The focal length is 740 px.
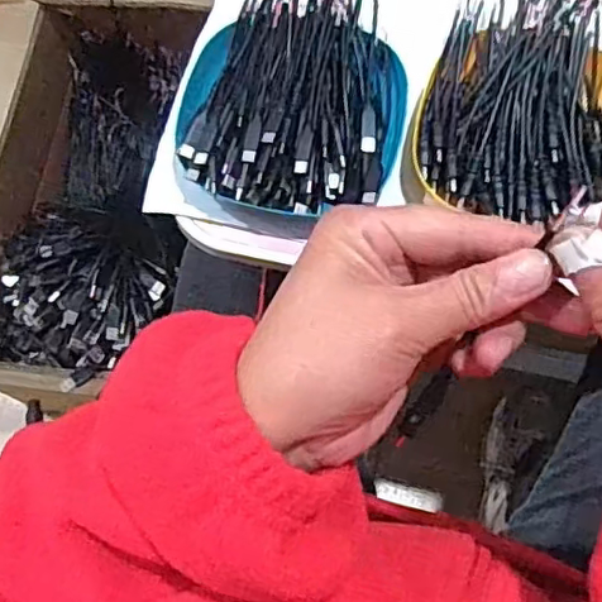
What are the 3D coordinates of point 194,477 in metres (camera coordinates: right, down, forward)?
(-0.036, 0.059, 0.247)

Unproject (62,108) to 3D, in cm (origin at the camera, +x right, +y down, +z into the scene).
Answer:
(-30.0, -24.3, 91.1)

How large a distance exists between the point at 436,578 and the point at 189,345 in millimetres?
172

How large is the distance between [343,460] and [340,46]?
289 mm

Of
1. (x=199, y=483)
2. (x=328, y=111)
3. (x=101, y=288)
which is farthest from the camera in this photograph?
(x=101, y=288)

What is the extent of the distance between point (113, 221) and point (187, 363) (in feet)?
1.730

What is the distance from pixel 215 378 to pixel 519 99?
298 mm

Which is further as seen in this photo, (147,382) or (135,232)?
(135,232)

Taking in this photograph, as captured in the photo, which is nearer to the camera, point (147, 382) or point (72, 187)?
point (147, 382)

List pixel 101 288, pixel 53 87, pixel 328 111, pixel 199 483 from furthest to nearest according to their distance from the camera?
pixel 53 87
pixel 101 288
pixel 328 111
pixel 199 483

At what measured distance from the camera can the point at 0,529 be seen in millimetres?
283

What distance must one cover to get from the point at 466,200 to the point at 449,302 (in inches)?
8.18

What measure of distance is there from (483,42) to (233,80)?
0.162 metres

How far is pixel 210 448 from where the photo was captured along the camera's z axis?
0.808 feet

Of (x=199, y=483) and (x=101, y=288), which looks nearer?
(x=199, y=483)

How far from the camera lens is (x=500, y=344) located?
270 millimetres

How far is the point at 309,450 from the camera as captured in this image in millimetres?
267

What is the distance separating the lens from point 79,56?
89.5 cm

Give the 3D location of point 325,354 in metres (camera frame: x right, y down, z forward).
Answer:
(0.008, 0.018, 0.247)

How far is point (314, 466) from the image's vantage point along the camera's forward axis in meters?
0.273

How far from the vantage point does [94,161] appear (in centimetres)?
96.1

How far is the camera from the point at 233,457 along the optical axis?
0.245m

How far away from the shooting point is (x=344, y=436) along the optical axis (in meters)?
0.272
